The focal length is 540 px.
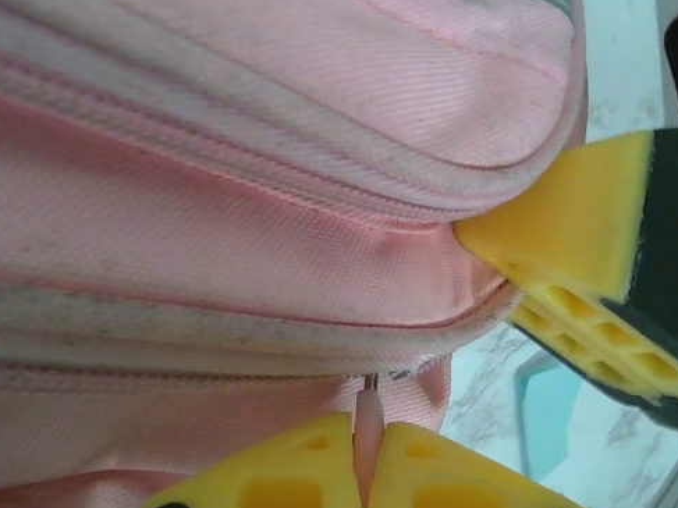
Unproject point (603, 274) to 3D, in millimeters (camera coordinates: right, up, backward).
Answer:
(48, -4, -96)

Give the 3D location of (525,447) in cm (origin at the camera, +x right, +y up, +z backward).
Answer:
(11.9, -12.3, -33.3)

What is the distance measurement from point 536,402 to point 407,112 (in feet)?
0.99

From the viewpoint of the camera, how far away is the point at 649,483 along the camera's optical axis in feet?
1.58

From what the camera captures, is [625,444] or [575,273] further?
[625,444]

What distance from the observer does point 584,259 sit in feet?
0.32

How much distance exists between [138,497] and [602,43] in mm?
443

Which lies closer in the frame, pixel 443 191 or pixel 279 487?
pixel 279 487

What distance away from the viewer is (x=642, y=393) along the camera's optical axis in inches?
4.85

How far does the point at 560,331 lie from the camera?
5.00 inches

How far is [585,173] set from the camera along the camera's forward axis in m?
0.10

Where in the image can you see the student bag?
(196, 201)

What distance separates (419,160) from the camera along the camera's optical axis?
88 mm

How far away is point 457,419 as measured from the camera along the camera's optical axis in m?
0.29

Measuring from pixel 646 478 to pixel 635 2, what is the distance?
1.380 ft

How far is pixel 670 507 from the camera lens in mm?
514

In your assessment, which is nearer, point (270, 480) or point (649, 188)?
point (270, 480)

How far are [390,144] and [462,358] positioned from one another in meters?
0.23
